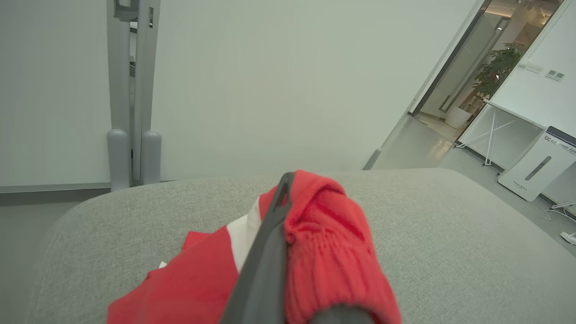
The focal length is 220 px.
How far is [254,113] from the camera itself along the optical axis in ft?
2.03

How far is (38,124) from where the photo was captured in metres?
0.41

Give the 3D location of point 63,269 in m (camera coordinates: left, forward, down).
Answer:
(0.186, 0.174, 0.090)

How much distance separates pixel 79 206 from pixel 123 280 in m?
0.12

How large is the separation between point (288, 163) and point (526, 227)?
0.68 metres

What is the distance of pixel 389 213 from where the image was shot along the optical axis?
0.36 m

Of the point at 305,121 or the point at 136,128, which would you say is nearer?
the point at 136,128

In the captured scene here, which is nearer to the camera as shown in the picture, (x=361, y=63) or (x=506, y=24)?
(x=361, y=63)

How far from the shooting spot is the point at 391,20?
2.065 ft

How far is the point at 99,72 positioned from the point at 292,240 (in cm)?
53.2

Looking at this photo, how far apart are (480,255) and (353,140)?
608mm

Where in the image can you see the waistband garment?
[328,251]

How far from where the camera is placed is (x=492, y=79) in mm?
3510

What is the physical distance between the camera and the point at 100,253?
186 mm

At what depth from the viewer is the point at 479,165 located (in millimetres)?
2716

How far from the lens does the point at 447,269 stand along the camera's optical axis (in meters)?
0.29

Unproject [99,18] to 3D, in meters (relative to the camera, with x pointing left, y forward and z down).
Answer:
(0.325, 0.365, -0.248)

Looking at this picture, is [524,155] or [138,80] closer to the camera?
[138,80]
